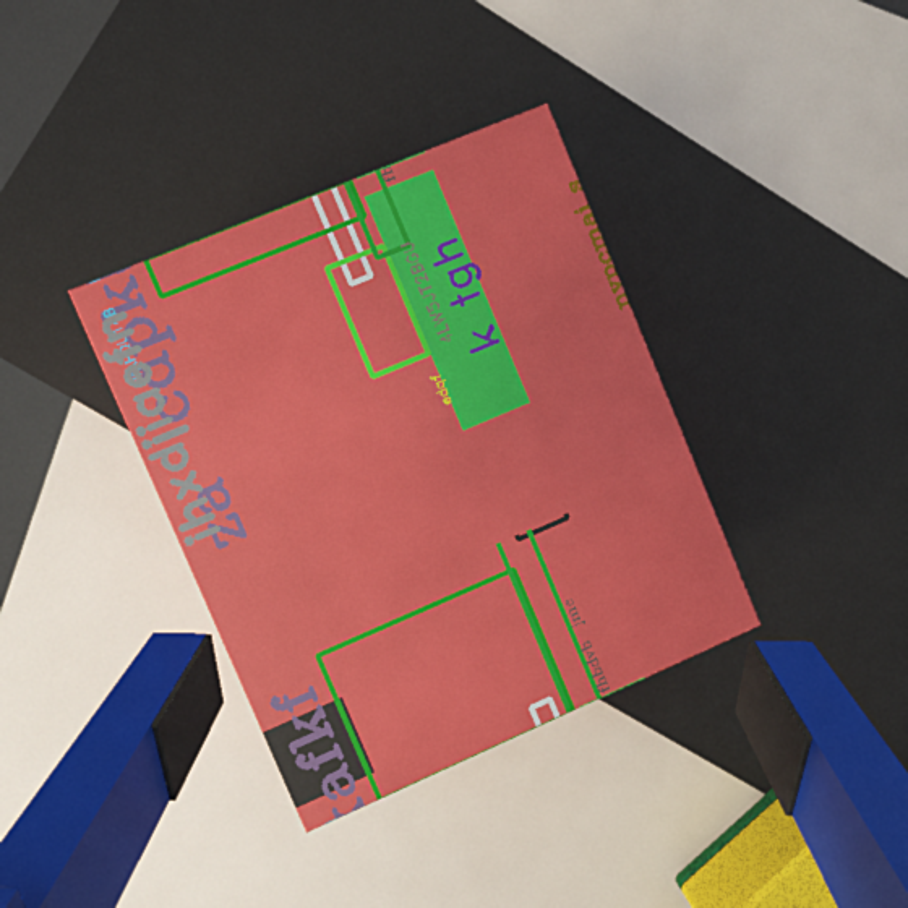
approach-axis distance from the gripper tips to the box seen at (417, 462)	87 millimetres
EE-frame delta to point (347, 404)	42 millimetres left / 28 millimetres up / 92 millimetres forward
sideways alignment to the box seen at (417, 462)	19 millimetres left
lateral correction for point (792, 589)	149 millimetres right
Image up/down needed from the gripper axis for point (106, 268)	Up
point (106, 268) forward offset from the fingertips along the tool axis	181 millimetres
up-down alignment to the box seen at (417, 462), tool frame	10 millimetres up
